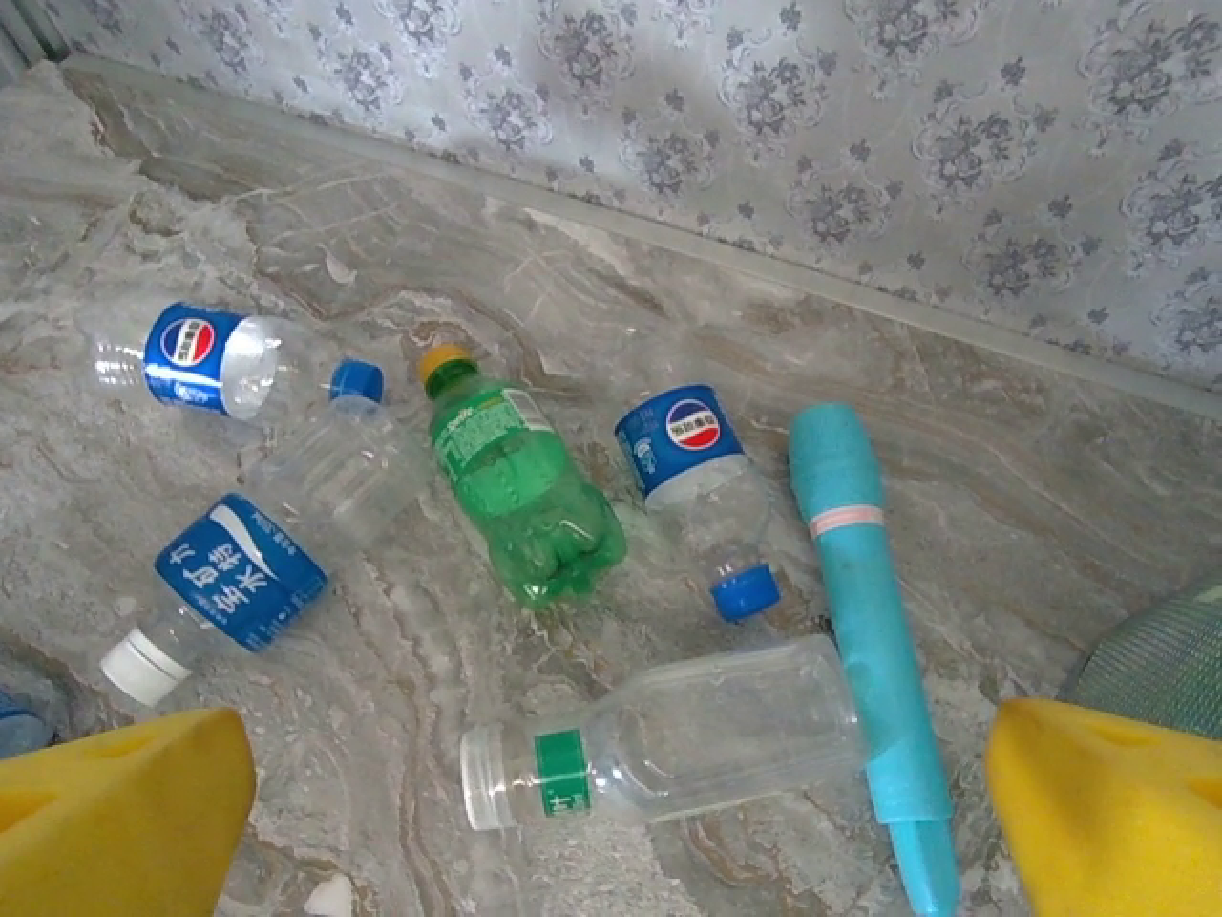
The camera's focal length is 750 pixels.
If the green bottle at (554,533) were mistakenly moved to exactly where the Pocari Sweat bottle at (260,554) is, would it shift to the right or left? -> Left.
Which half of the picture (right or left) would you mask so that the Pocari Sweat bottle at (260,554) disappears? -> Left.
